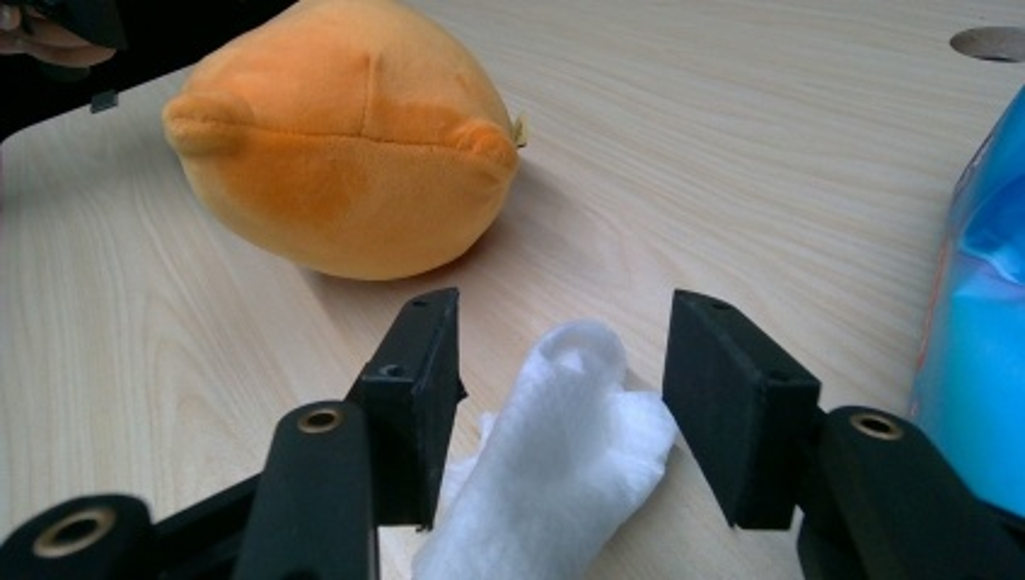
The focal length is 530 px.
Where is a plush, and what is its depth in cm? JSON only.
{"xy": [344, 134], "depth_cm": 17.1}
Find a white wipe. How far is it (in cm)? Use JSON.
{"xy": [564, 472], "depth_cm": 14.5}
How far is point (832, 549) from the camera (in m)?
0.064
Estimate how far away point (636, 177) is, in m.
0.264
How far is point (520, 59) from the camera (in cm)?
39.8
